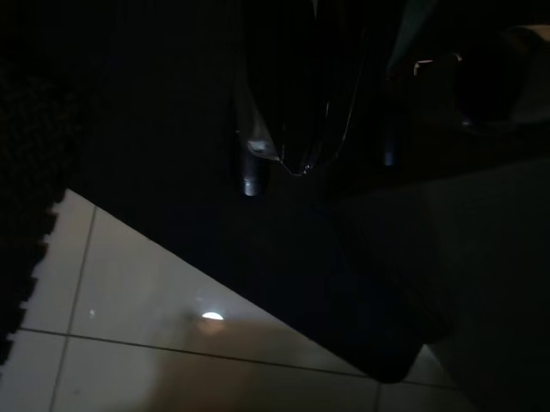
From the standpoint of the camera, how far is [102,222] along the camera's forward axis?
580 mm

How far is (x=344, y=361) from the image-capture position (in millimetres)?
652

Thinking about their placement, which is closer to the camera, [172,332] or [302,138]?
[302,138]

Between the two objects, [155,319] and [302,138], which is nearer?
[302,138]

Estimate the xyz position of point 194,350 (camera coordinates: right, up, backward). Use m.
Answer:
(-0.143, -0.244, -0.595)

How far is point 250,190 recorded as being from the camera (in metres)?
0.61

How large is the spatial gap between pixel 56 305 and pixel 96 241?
0.402ft

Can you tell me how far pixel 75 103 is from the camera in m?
0.55

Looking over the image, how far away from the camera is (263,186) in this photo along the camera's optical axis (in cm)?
62.1

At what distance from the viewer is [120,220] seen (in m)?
0.58

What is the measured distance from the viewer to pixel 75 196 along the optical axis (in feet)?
1.88

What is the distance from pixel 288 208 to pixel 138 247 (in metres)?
0.27

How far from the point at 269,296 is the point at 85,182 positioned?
37.7 centimetres

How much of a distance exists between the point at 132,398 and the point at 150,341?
0.10 m

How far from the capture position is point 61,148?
1.816 ft

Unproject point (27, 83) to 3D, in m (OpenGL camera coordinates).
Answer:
(-0.366, 0.191, -0.491)

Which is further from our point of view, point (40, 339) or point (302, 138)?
point (40, 339)

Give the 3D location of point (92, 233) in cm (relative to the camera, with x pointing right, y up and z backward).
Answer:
(-31.4, -3.4, -57.5)

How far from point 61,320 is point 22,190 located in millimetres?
221

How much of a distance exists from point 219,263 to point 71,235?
254mm

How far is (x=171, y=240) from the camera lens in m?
0.60
